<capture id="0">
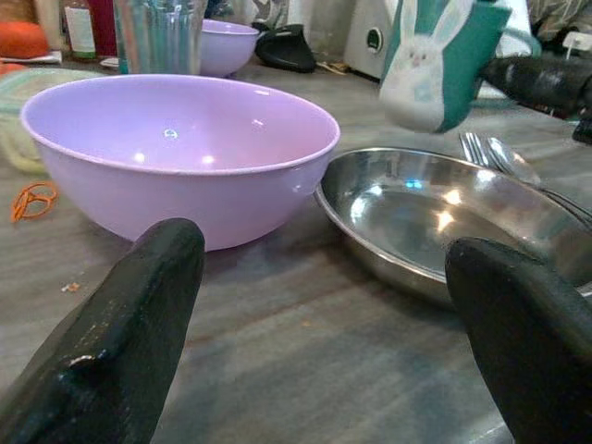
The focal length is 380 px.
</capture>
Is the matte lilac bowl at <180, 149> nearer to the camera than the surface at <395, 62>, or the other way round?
matte lilac bowl at <180, 149>
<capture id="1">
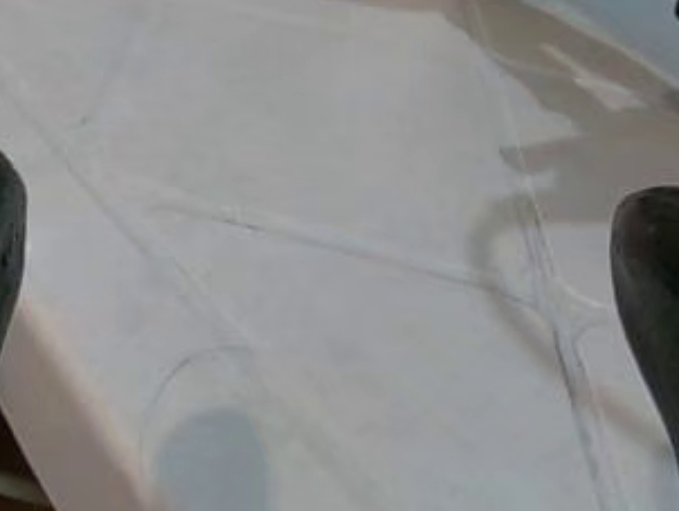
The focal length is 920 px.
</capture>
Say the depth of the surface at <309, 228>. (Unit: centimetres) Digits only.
21
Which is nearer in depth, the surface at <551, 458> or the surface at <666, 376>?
surface at <666, 376>
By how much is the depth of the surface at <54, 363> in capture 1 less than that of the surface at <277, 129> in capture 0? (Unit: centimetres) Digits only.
6
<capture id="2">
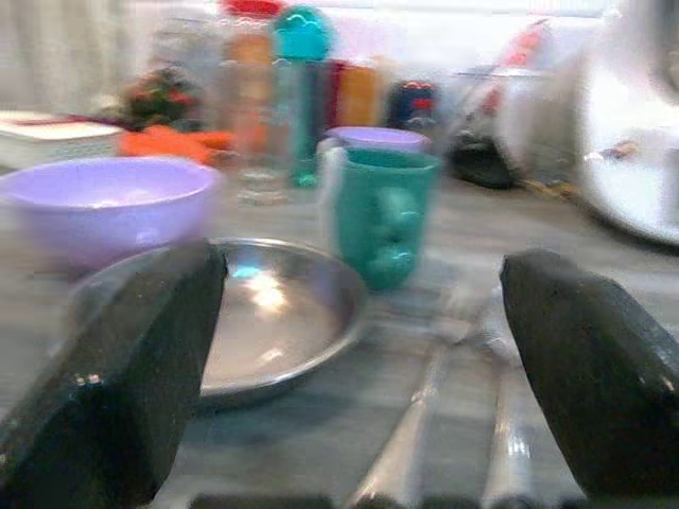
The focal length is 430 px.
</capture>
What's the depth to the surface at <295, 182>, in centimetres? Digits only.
54
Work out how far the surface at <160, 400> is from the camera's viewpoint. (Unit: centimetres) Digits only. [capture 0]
7
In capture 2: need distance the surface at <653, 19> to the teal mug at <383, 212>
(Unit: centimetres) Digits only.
47
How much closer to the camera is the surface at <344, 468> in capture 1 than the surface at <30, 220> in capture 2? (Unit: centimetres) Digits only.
10
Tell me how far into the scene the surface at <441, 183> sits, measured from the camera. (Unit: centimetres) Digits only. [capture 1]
23
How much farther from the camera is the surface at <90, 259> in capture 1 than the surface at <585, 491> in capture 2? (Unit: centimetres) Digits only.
12
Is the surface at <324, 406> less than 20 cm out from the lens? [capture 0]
Yes
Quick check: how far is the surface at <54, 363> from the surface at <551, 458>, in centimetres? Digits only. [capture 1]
9
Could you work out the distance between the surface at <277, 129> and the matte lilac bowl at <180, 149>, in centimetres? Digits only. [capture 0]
6
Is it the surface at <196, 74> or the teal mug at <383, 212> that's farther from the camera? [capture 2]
surface at <196, 74>
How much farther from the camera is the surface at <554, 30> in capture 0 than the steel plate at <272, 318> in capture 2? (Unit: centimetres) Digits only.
51
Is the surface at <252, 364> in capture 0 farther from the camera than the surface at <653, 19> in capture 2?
No
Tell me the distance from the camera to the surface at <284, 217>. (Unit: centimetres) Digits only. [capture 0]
17
